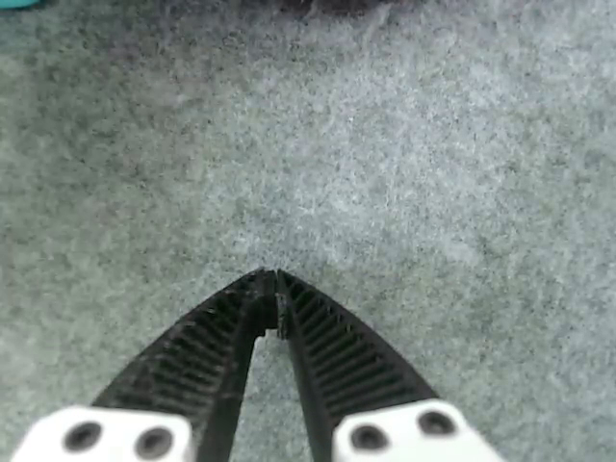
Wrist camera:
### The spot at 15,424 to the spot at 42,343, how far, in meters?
0.033 meters

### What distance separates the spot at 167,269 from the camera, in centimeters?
16.8 centimeters

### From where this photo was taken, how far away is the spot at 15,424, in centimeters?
16.5 centimeters

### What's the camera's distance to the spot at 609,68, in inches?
6.6 inches

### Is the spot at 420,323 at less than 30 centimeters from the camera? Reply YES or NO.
YES

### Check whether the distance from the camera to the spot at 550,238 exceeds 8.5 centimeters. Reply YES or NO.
YES

